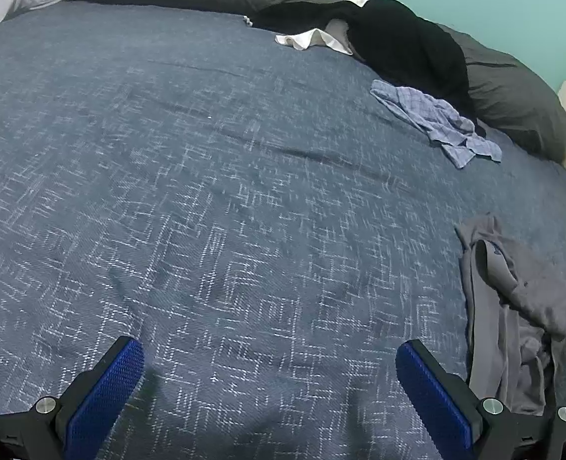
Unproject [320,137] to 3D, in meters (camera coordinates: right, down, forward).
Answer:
(0.040, -0.098, 0.317)

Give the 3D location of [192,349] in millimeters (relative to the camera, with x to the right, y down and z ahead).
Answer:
(-46, 61, 143)

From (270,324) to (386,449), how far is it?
10.4cm

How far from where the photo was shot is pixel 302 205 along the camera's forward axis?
0.767 feet

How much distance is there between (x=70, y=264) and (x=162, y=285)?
0.057 m

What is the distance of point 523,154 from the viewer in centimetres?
73.6

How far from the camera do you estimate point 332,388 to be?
15.3 centimetres

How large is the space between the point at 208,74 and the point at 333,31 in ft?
1.512

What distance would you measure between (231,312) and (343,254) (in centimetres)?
9.1

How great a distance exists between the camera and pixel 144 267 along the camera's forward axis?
0.523ft

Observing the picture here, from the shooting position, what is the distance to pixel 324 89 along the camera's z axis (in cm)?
43.1

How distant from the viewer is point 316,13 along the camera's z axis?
0.609m

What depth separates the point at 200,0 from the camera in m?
0.601

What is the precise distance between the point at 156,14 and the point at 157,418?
2.538ft

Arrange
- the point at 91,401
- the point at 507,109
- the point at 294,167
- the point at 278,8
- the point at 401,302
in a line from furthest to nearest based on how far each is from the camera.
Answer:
the point at 507,109
the point at 278,8
the point at 294,167
the point at 401,302
the point at 91,401

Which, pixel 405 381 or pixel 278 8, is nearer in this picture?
pixel 405 381

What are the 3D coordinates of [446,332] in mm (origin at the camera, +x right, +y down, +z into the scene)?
(125, 75, 200)

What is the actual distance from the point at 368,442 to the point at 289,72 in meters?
0.476

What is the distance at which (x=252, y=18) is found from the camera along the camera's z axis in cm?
61.9

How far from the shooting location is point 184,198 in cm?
20.0

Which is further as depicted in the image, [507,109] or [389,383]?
[507,109]

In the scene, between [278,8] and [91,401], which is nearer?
[91,401]

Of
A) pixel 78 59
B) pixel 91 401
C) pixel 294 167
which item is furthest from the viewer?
pixel 78 59
